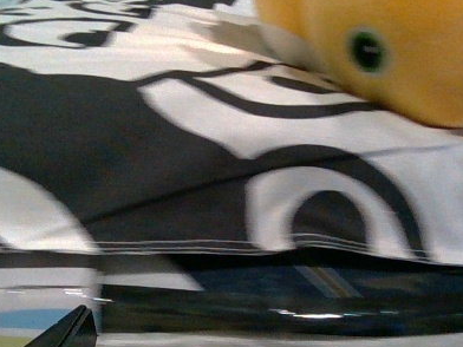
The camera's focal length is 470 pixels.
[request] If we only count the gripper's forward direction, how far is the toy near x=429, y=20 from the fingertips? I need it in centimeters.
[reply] 9.6 cm.
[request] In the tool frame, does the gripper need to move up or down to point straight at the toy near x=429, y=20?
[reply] Up.
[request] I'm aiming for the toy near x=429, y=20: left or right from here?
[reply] Right.
